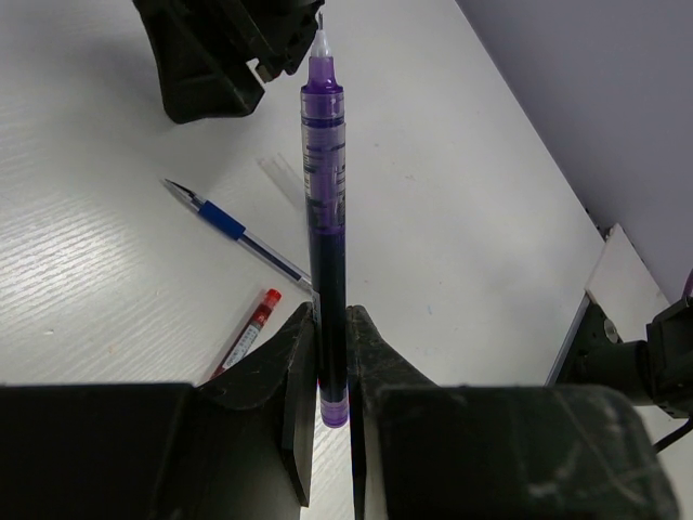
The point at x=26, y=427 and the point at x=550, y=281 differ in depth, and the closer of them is the point at x=26, y=427.
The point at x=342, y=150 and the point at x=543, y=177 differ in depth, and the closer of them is the point at x=342, y=150.
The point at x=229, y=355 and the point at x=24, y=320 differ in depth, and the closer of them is the point at x=24, y=320.
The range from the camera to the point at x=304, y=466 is 10.8 centimetres.
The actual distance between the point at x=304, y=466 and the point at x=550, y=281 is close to 44.0 centimetres.
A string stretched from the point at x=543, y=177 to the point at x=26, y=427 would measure 59.9 centimetres.
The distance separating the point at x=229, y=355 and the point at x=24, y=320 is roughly 9.7 centimetres.
